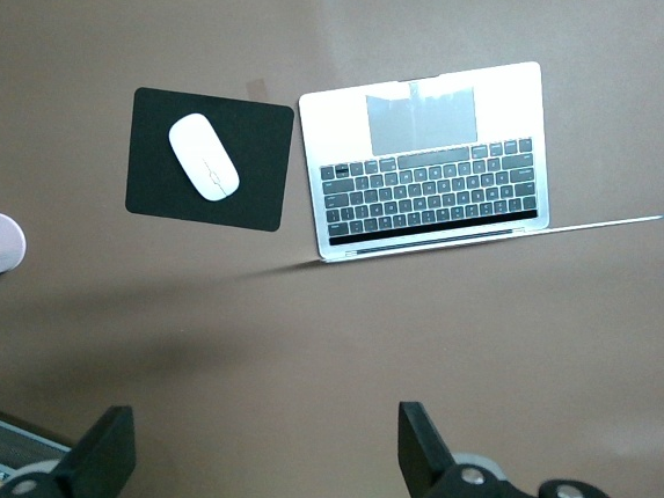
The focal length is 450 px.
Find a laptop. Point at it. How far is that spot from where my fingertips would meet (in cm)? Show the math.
Where the fingertips would meet: at (268, 414), depth ≈ 16.4 cm
Laptop: at (428, 163), depth ≈ 57.1 cm
Forward = object depth − fingertip depth = 57.1 − 16.4 = 40.7 cm
Right of the fingertips ≈ 17.7 cm
Down from the fingertips ≈ -16.5 cm
Total distance = √(forward² + right² + down²) = √(40.7² + 17.7² + (-16.5)²) = 47.4 cm
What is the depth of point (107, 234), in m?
0.598
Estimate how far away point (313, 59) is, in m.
0.561
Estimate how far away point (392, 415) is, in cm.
62.6
